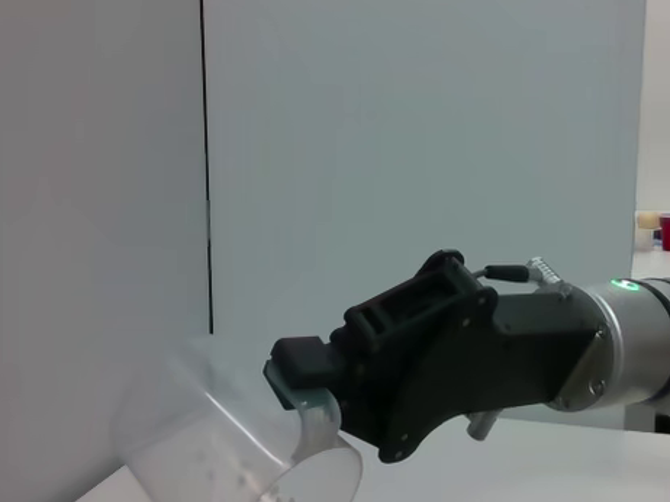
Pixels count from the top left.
* **farther item, the spot at pixel 371,470 vs the spot at pixel 12,203:** spot at pixel 371,470
* **range to the spot at pixel 633,50 (centimetres):** 73.9
* **closer to viewer the spot at pixel 87,250 vs the spot at pixel 400,135:** spot at pixel 87,250
* **straight-line distance the spot at pixel 87,250 to the spot at pixel 35,151 (centimetres):** 9.4
* **more remote of the spot at pixel 35,151 and the spot at pixel 590,460:** spot at pixel 590,460
* **straight-line distance the spot at pixel 590,460 to the spot at pixel 371,470 (centimetres):** 17.8
